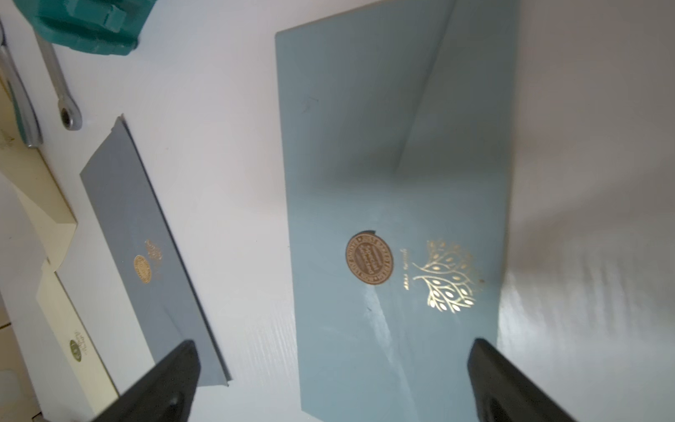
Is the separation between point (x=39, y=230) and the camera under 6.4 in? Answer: Nope
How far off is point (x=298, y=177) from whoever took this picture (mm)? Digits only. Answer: 158
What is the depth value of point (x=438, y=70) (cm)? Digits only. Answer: 11.6
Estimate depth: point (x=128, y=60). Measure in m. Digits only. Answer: 0.206
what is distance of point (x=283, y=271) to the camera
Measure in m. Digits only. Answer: 0.178
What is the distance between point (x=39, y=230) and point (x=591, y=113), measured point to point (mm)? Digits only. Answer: 551
